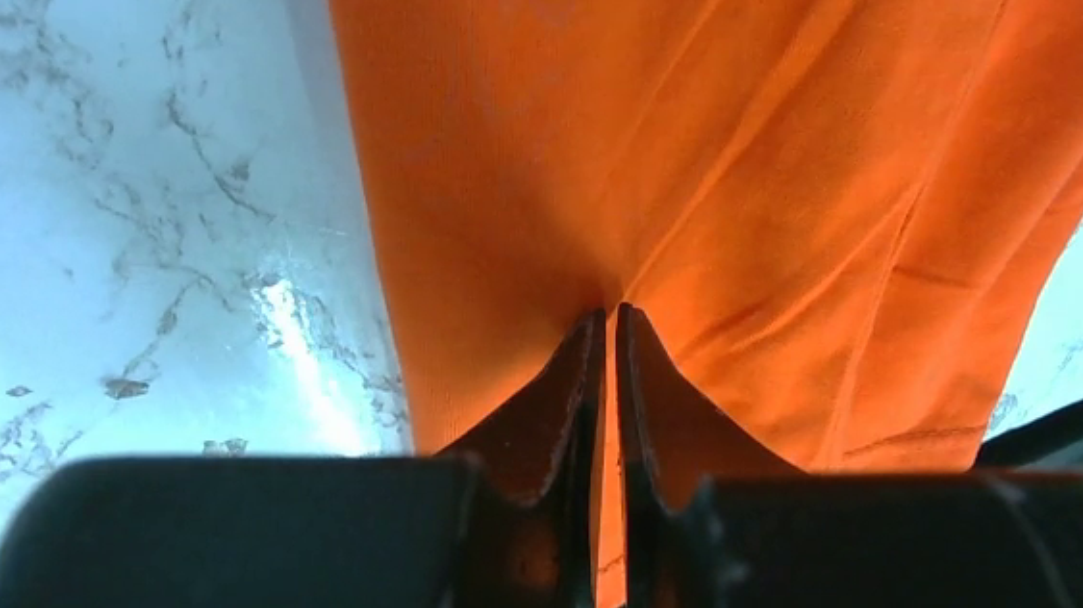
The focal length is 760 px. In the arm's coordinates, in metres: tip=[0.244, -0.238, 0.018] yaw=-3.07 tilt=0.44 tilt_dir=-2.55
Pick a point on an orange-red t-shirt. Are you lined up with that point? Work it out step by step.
Orange-red t-shirt: pixel (724, 54)
Where the gripper would land: (594, 300)
Error right in the picture ≈ 0.027 m
Error up in the picture ≈ 0.048 m
Picture right, in the arm's axes = (cos(yaw), sin(yaw)) = (cos(-3.07), sin(-3.07)) = (-0.997, -0.072)
Picture up, in the arm's axes = (-sin(yaw), cos(yaw)) = (0.072, -0.997)
Move = error right * picture right + error up * picture up = 0.027 * (-0.997, -0.072) + 0.048 * (0.072, -0.997) = (-0.023, -0.050) m
Goal = tip + move = (0.244, -0.238) + (-0.023, -0.050) = (0.221, -0.288) m
Distance to move = sqrt((-0.023)^2 + (-0.050)^2) = 0.055 m
Lined up (within 0.02 m)? 0.055 >= 0.02, so no
